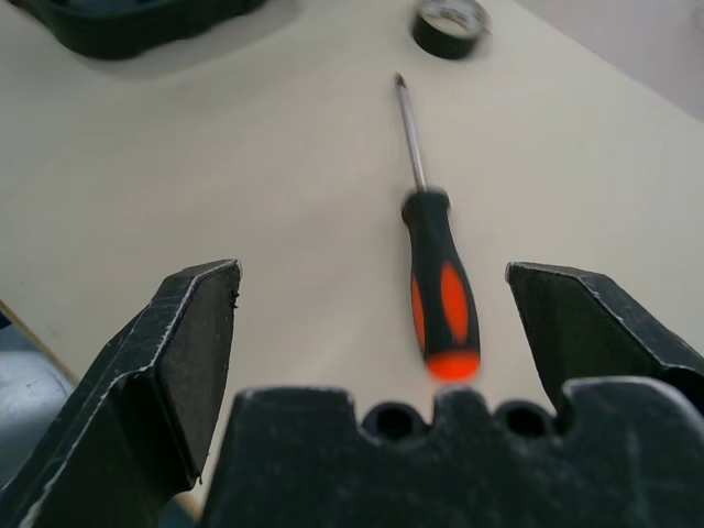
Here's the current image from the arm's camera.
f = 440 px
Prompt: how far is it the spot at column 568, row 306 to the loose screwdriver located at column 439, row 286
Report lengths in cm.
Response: ~11.4 cm

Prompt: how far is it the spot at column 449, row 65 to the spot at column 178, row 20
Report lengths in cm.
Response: ~17.5 cm

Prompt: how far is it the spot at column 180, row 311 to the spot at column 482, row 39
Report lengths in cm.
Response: ~33.3 cm

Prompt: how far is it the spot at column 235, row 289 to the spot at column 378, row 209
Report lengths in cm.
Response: ~13.0 cm

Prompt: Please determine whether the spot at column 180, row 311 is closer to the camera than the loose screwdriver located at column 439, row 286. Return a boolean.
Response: true

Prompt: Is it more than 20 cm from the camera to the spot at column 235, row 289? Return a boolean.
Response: false

